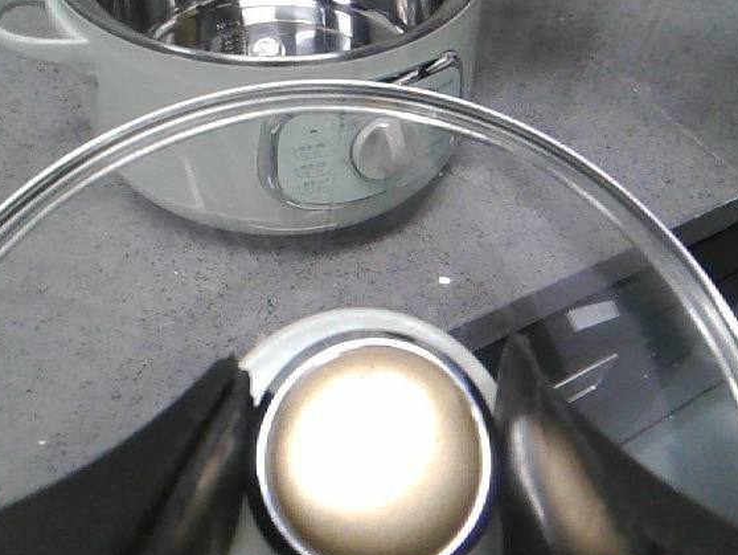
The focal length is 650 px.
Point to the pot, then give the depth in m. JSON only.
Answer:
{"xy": [214, 176], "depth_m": 0.346}

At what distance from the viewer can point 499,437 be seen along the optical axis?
4.42 inches

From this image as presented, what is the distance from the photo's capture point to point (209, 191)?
0.355 meters

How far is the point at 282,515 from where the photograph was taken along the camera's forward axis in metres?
0.104

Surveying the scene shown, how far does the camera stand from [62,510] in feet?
0.235

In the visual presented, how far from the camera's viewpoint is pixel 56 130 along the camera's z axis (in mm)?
460

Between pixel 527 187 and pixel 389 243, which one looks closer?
pixel 389 243

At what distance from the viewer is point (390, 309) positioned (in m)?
0.377

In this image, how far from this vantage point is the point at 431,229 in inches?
16.42

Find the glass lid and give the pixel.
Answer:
[361, 93]

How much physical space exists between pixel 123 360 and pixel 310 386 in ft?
0.880

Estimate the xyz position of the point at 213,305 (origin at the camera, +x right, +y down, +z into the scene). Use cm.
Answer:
(-8.9, 1.6, 37.4)

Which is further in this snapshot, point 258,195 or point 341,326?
point 258,195

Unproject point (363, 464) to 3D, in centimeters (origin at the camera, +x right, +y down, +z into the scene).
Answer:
(-0.1, 3.0, 10.7)

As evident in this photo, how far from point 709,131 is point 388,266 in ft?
0.929

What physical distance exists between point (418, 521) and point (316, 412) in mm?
24

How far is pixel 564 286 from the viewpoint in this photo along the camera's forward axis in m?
0.398

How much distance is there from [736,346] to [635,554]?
0.410 feet

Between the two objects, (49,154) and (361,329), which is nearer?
(361,329)
